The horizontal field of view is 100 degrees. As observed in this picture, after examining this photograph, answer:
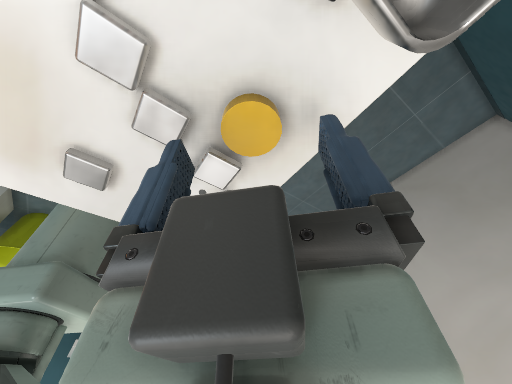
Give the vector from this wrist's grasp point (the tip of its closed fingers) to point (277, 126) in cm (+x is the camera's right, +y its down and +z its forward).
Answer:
(2.0, -1.6, 1.0)

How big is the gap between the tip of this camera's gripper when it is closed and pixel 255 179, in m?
0.072

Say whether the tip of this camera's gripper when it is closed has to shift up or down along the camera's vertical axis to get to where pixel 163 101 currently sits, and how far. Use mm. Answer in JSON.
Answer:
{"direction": "up", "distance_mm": 32}

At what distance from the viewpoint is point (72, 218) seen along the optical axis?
617 mm

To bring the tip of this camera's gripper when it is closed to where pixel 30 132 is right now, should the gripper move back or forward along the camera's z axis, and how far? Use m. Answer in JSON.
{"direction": "forward", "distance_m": 0.025}

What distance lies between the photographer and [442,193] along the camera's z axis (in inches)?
45.53

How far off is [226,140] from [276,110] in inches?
1.79

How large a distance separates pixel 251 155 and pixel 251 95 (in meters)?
0.048

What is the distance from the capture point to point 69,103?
0.163m

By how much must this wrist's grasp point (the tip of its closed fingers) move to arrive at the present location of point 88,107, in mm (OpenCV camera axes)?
(-126, -31, 11)

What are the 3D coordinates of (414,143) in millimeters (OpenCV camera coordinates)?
(900, -275, 1213)

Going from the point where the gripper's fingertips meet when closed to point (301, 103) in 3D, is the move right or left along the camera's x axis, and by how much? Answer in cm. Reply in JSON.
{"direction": "right", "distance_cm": 3.9}

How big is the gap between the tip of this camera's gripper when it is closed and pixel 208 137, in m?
0.051

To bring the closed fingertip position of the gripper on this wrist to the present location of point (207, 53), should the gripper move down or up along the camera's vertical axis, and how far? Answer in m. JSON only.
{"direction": "up", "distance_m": 0.057}

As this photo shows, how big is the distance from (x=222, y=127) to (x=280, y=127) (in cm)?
4.5

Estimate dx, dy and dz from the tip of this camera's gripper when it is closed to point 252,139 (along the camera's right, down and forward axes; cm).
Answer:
(0.0, -0.8, 1.8)

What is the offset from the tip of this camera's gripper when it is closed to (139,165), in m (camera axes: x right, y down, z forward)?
(-0.109, 0.009, 0.052)

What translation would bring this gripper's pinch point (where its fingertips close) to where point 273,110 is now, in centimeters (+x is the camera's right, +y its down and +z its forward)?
(1.6, -2.5, 0.1)

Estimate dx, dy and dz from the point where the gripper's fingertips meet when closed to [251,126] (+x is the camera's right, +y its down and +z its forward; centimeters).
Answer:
(0.0, -1.6, 1.0)

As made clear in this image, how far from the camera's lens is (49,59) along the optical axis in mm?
142
